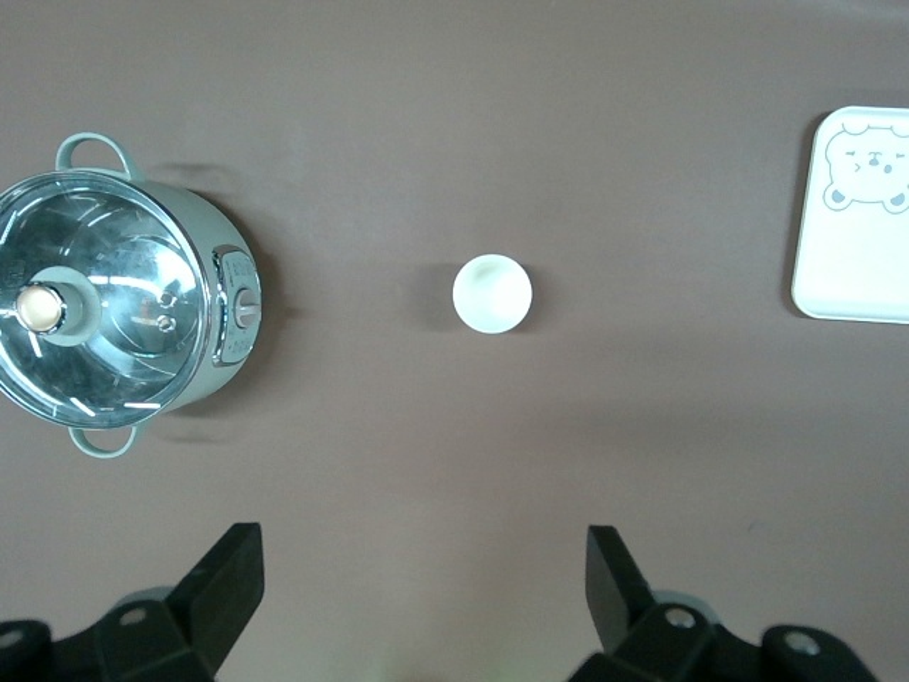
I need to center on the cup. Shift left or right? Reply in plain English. Right for the cup.
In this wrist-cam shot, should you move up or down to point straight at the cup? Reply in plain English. Head up to aim at the cup.
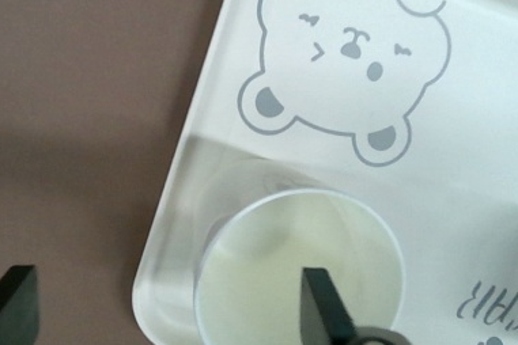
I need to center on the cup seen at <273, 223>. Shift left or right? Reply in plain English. Right for the cup seen at <273, 223>.
